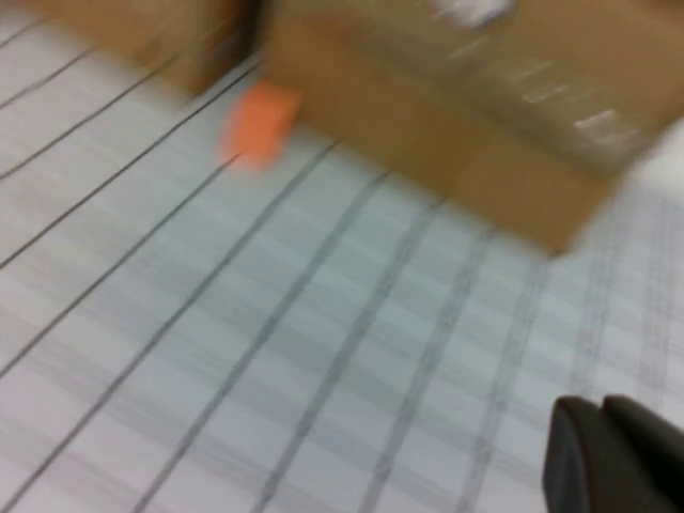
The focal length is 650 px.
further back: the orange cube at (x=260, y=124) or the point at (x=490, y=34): the orange cube at (x=260, y=124)
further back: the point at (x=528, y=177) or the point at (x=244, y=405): the point at (x=528, y=177)
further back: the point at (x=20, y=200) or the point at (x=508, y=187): the point at (x=508, y=187)
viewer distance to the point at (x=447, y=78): 42.2 cm
